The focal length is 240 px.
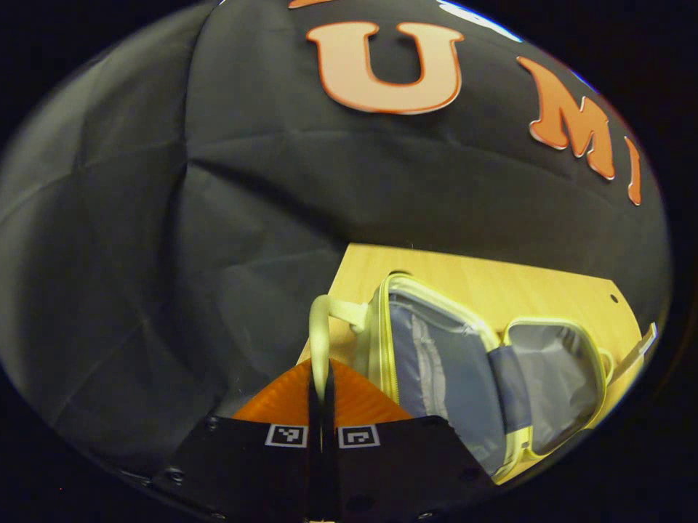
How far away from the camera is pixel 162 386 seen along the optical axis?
0.372m

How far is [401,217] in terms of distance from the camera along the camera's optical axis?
1.768 ft

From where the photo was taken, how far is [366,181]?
0.488 meters

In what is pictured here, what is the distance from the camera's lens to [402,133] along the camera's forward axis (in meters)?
0.402

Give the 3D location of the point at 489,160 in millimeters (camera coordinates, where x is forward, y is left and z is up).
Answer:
(400, -319, 249)

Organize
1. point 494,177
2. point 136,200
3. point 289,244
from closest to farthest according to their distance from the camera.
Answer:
point 136,200 → point 494,177 → point 289,244

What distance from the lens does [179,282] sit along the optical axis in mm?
449

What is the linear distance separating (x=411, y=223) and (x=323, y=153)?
275 millimetres

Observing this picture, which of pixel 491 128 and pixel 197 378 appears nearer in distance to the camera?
pixel 491 128

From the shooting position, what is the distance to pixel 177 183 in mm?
411

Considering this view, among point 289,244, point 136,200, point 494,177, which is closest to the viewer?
point 136,200

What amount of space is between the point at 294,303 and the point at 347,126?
0.519 metres

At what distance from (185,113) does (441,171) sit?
0.664 meters

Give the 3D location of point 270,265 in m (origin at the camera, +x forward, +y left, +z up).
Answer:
(0.581, 0.205, -0.012)

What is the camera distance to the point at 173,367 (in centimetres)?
41.8

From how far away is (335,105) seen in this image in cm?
38.0

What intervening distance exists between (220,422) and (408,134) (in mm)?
530

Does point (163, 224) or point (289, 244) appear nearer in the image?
point (163, 224)

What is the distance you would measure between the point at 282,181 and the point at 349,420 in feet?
1.770

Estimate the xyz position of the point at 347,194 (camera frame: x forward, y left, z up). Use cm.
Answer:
(51.4, 0.1, 17.5)

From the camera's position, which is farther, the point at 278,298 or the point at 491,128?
the point at 278,298

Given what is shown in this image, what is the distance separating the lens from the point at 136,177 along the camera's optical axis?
0.303 m

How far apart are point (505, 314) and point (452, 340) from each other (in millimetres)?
220
